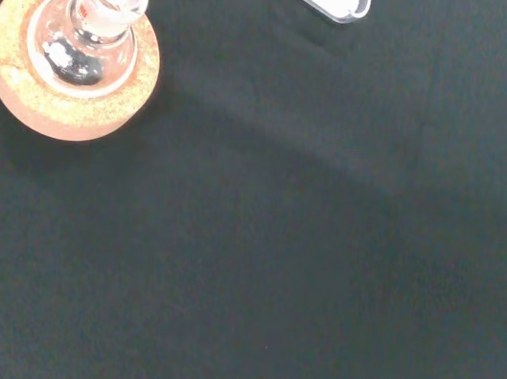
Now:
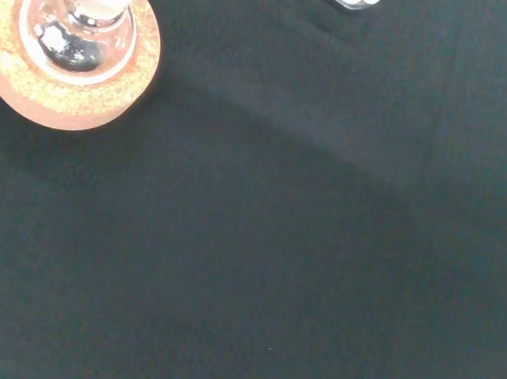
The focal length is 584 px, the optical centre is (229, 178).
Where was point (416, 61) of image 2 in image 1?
[402, 72]
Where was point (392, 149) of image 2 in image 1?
[380, 156]
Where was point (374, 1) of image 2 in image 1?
[361, 15]
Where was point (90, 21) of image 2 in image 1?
[93, 38]
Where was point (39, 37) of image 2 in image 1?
[47, 54]
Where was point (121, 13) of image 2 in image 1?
[124, 32]
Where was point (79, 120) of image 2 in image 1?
[84, 131]
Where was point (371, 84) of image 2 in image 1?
[359, 94]
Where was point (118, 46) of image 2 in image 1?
[120, 61]
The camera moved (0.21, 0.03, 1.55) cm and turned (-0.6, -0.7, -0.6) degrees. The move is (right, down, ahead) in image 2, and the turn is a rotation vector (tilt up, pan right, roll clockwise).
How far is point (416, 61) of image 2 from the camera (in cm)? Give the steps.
In image 1: (402, 72)
Lens distortion: small
With the camera's turn undone = (402, 72) rotated by (0.6, 0.7, 0.6) degrees = (411, 67)
Shift in y = 67 − 61 = 6 px, too small to triangulate
Estimated depth ≈ 38.2 cm
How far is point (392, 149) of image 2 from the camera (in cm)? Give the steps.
In image 1: (380, 156)
Lens distortion: small
With the camera's turn undone = (380, 156) rotated by (0.6, 0.7, 0.6) degrees = (388, 151)
Shift in x = 388 − 392 = -4 px, too small to triangulate
Estimated depth ≈ 36.3 cm
